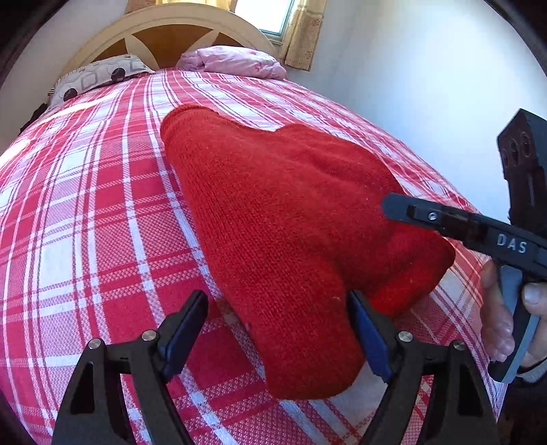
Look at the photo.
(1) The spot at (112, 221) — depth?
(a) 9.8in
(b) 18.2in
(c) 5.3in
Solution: (c) 5.3in
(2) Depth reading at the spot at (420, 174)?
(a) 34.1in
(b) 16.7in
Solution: (b) 16.7in
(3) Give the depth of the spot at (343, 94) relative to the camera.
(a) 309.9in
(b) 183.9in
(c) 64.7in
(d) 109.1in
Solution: (c) 64.7in
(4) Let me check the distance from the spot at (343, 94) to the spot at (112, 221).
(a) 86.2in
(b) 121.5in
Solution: (a) 86.2in
